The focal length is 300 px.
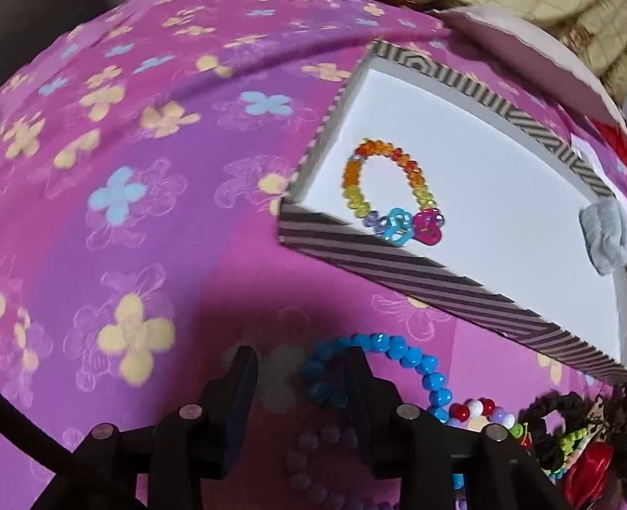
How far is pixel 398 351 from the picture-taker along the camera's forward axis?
13.2 centimetres

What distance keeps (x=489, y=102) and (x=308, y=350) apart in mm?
285

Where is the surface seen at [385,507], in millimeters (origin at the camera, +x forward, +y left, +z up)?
(98, -34, -113)

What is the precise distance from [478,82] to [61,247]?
0.48 meters

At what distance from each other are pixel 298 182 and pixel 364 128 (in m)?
0.10

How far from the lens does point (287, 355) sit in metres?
0.13

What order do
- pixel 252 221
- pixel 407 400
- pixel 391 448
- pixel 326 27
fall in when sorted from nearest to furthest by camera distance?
pixel 391 448
pixel 407 400
pixel 252 221
pixel 326 27

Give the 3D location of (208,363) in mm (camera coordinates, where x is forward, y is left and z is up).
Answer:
(120, 46, -47)

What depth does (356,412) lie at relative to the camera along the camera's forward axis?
3.40 inches

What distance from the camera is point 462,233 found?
0.18 meters

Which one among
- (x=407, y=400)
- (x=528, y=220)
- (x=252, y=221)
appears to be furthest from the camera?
(x=528, y=220)

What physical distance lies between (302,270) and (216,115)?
0.13 metres

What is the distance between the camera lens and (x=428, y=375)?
0.421ft

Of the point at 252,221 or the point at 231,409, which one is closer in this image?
the point at 231,409

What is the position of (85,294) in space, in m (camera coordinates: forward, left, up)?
(0.121, 0.117, -0.018)

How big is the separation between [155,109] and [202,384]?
188mm

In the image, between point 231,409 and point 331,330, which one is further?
point 331,330

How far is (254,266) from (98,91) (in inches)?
8.16

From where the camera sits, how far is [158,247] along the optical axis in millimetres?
140

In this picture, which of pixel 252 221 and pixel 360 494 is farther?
pixel 252 221

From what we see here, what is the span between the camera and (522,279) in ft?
0.56

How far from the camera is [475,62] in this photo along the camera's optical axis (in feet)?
1.18

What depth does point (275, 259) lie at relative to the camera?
0.15 m
